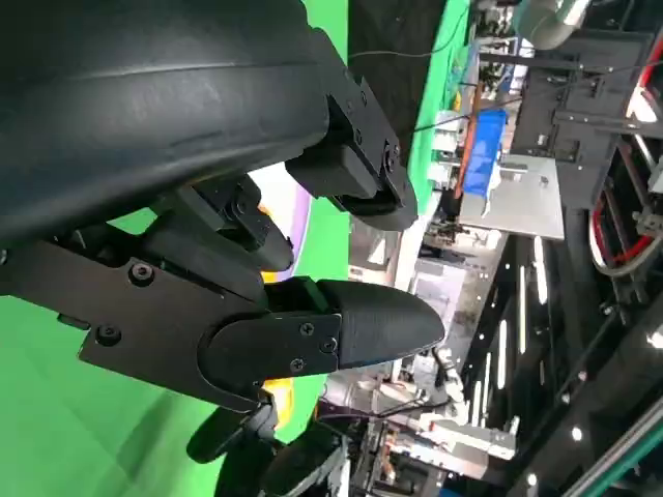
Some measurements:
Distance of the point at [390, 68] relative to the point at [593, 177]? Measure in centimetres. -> 184.3 centimetres
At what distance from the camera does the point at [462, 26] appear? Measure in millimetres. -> 1049 millimetres
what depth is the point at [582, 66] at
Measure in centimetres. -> 215.2 centimetres
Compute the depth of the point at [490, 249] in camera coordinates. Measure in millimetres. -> 5921 millimetres
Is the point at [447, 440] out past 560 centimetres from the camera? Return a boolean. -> false
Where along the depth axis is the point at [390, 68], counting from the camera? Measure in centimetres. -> 95.2 centimetres
